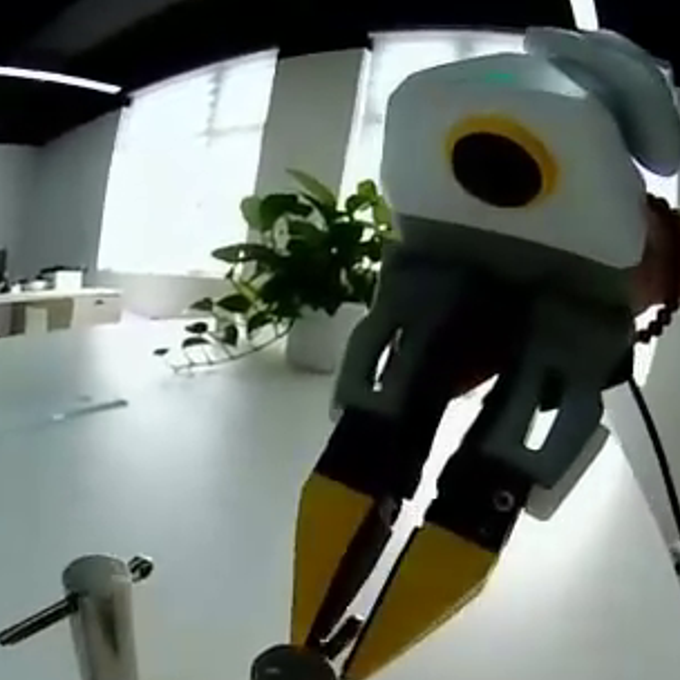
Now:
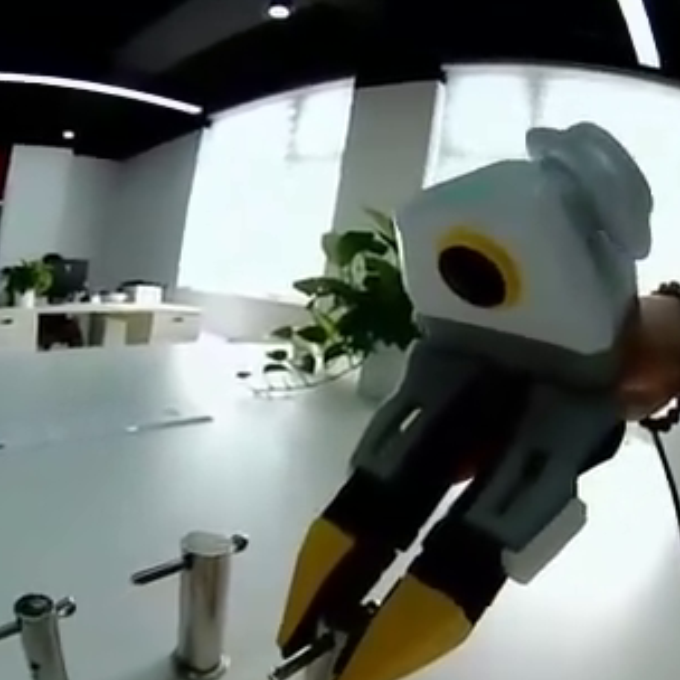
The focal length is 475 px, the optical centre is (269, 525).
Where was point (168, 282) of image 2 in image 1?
[88, 266]
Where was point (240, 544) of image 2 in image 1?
[143, 570]
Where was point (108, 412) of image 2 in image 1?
[15, 405]
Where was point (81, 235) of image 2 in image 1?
out of view
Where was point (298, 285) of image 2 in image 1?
[217, 253]
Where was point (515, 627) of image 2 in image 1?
[489, 620]
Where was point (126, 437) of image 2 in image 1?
[32, 431]
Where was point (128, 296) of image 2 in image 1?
[48, 283]
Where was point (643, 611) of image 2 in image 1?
[619, 583]
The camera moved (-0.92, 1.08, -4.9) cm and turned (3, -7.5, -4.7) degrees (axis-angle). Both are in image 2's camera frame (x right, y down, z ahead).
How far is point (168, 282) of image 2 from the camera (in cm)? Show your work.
Match in image 1: (88, 266)
Lens distortion: too large to triangulate
Depth ≈ 419.1 cm
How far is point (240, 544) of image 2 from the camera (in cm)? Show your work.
Match in image 1: (143, 570)
Lens distortion: small
Without the rotation = (143, 570) rotated by (-3, 7.5, 4.7) degrees = (203, 586)
Shift in y = 586 - 544 = 42 px
Pixels from centre = 586 - 525 = 61 px
Depth = (focal length · move down - pixels from centre · move ahead) / shift = (475 · 1.08 - 61 · (-4.9)) / 42 = (513 - (-298.9)) / 42 = 811.9 / 42 = 19.3 cm
